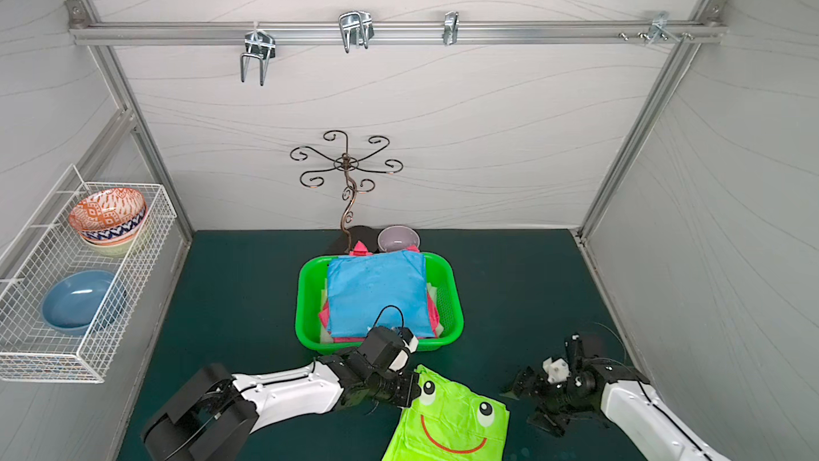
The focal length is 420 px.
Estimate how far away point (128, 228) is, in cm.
69.2
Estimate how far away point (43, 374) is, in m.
0.597
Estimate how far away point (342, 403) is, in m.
0.657
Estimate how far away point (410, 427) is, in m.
0.824
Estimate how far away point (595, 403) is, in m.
0.631
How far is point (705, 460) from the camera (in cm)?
45.6
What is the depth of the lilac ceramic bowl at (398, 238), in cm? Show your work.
Edge pixels: (376, 238), (420, 238)
Real span ≈ 12.1 cm
Apparent span = 420 − 376 = 44 px
Depth = focal length × real span / apparent span = 420 × 12.1 / 44 = 115.5 cm
